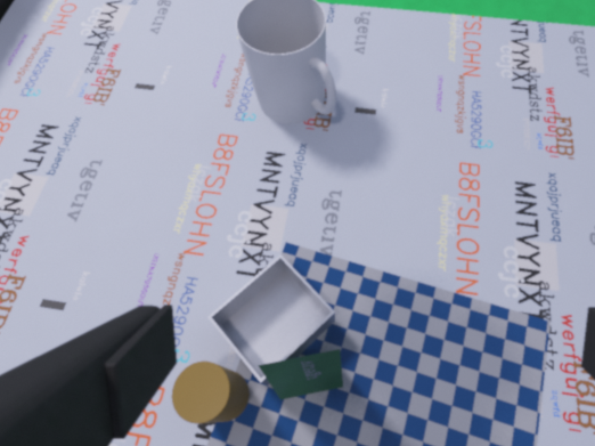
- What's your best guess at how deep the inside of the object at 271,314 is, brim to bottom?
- 3.7 cm
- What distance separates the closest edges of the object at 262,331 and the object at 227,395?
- 1.2 cm
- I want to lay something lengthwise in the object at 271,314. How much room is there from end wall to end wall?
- 7.9 cm
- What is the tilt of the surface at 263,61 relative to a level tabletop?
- 89°
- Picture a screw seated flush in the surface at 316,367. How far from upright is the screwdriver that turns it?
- 80°
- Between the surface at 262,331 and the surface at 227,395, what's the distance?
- 9.6 cm
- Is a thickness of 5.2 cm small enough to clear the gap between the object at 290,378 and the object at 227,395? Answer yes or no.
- no
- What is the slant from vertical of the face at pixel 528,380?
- 90°
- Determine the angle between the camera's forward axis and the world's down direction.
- 24°
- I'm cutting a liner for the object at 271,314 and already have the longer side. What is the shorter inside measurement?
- 6.8 cm
